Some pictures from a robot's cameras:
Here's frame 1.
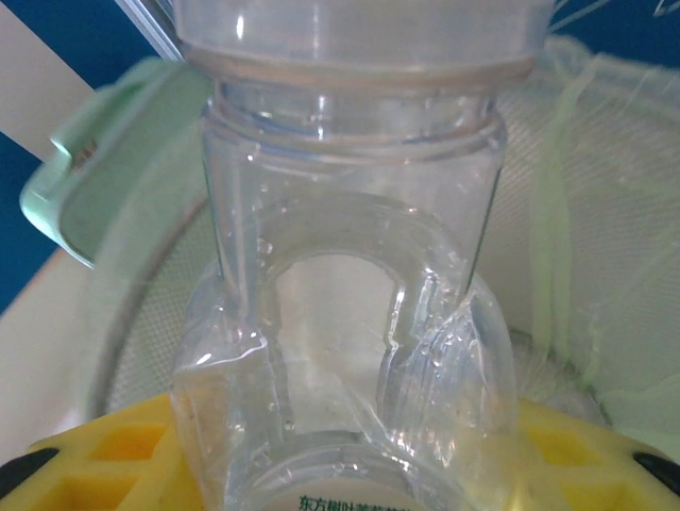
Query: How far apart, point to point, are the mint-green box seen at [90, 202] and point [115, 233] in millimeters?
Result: 260 millimeters
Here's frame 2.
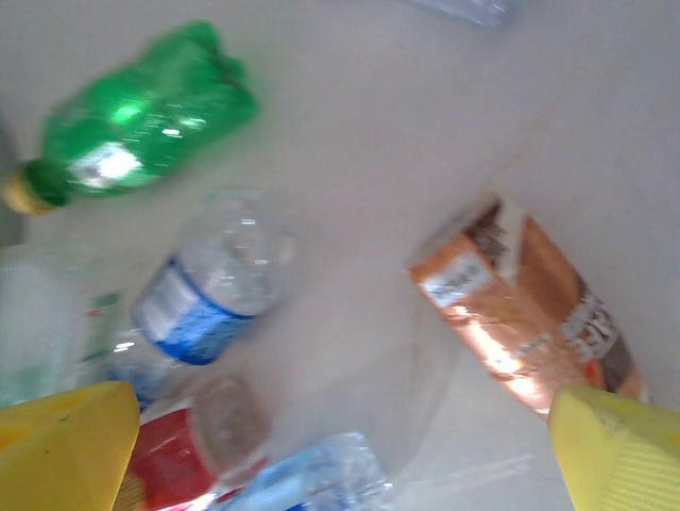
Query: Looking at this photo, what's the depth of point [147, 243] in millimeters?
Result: 272 millimeters
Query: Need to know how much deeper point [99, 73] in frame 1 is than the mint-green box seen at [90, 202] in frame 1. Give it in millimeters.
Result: 104 millimeters
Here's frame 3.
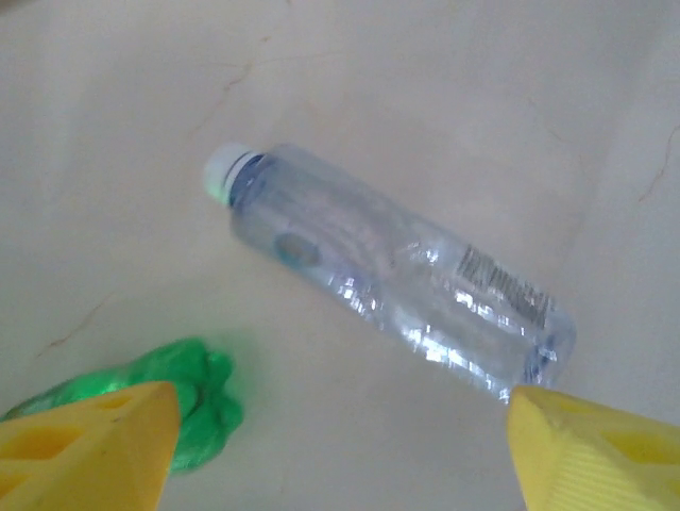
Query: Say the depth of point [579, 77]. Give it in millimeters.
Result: 219 millimeters
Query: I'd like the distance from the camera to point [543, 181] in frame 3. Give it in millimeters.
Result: 216 millimeters
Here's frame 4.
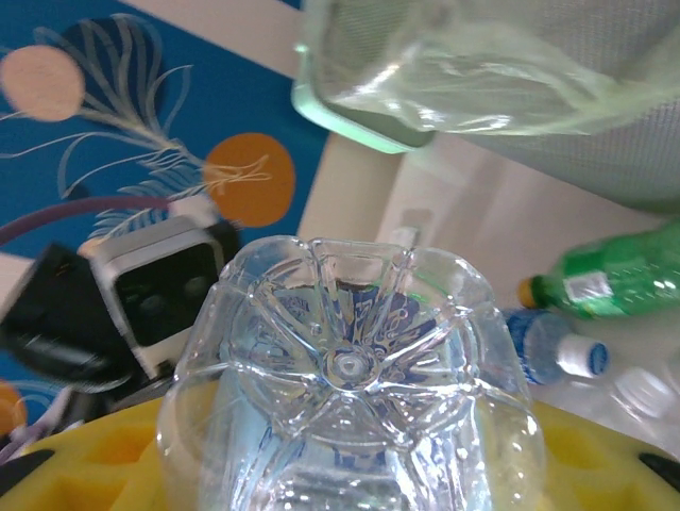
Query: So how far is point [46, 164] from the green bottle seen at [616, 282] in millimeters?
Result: 724 millimeters
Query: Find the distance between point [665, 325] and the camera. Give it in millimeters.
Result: 305 millimeters
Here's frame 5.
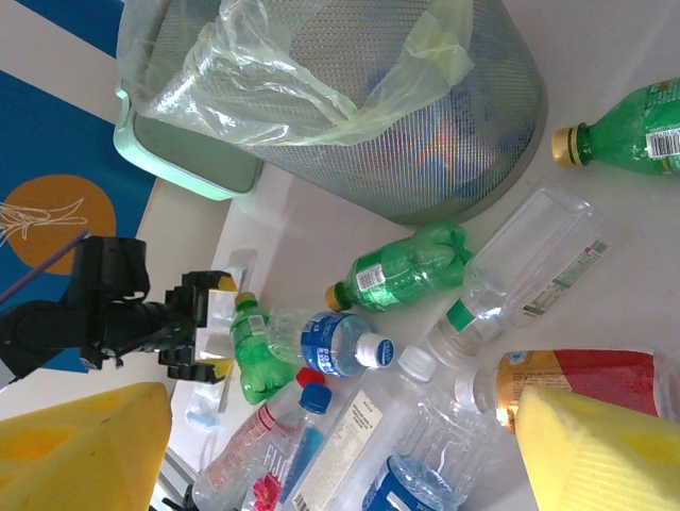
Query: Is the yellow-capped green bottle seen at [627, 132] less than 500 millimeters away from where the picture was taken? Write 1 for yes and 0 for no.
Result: 1
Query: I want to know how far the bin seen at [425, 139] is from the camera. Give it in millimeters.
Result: 309 millimeters
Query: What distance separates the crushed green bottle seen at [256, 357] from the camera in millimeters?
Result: 504 millimeters
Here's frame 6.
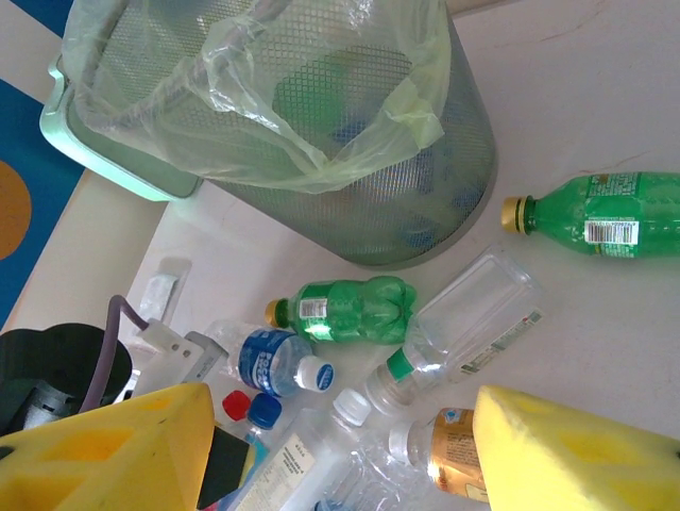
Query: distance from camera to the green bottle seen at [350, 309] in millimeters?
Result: 372 millimeters
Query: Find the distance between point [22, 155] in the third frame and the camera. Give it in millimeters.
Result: 271 millimeters
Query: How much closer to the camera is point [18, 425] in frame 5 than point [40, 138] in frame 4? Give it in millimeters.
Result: 535 millimeters
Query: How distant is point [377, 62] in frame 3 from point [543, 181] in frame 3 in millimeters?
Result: 113 millimeters
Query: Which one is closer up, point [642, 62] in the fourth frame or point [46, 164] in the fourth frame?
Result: point [642, 62] in the fourth frame
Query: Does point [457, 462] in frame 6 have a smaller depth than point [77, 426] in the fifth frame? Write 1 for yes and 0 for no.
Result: 0
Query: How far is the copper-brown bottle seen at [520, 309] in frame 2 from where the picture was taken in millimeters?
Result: 166 millimeters
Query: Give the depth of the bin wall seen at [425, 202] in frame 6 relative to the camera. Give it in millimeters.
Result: 339 millimeters
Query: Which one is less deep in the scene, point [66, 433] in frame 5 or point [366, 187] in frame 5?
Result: point [66, 433] in frame 5
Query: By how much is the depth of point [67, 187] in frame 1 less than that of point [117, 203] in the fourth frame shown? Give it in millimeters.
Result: 255 millimeters
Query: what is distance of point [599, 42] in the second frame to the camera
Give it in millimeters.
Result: 207 millimeters
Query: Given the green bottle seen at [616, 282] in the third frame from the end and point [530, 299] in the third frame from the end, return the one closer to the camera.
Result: the green bottle seen at [616, 282] in the third frame from the end
